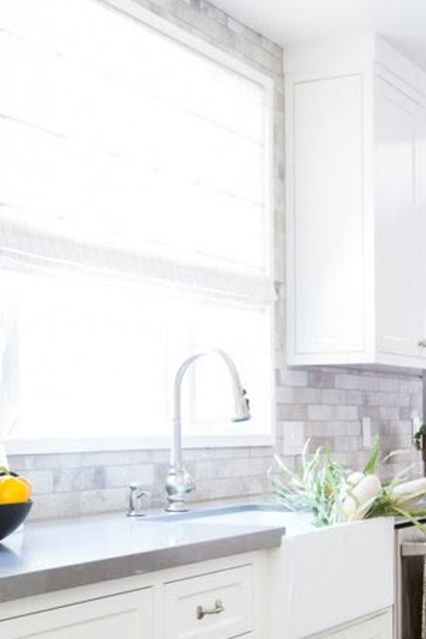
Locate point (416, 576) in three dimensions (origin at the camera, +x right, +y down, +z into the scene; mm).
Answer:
(569, 718, 3307)

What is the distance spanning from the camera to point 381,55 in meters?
4.27

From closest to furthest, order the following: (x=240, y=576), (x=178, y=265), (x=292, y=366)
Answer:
(x=240, y=576), (x=178, y=265), (x=292, y=366)

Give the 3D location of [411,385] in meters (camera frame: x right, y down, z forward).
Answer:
(0.89, 0.30, 5.37)

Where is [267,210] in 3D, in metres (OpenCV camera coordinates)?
(0.19, -0.38, 4.21)

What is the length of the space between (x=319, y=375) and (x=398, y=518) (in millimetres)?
1307

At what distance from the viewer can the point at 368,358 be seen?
4146mm

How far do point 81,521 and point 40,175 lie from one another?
35.1 inches

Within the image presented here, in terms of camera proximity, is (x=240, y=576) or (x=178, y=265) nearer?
(x=240, y=576)

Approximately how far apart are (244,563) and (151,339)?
3.94ft

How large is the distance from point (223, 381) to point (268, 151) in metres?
0.88

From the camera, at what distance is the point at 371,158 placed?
4.20 m

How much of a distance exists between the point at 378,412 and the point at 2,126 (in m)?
2.55

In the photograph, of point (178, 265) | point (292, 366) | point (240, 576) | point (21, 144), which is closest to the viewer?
point (240, 576)

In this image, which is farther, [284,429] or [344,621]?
[284,429]

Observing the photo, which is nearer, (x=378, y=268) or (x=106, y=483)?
(x=106, y=483)

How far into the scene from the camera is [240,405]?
3133 millimetres

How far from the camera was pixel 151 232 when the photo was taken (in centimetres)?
353

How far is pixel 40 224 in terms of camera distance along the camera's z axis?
3.02 m

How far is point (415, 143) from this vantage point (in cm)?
457

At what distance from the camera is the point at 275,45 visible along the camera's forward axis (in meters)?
4.35

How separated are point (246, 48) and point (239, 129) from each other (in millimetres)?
296

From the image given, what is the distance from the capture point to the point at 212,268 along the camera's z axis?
3.82 m
